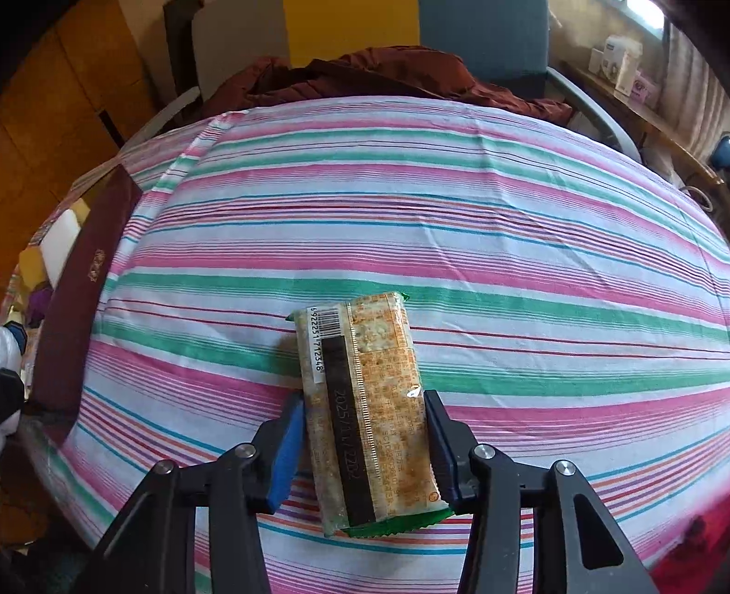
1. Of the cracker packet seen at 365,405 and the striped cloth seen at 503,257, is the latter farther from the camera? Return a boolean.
True
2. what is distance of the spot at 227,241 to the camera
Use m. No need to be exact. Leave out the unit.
0.19
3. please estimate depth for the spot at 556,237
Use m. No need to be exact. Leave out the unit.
0.17
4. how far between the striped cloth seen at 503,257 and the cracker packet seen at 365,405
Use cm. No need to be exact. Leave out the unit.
12
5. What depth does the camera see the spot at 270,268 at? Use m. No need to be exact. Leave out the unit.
0.17
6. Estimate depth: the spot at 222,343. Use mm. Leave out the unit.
147
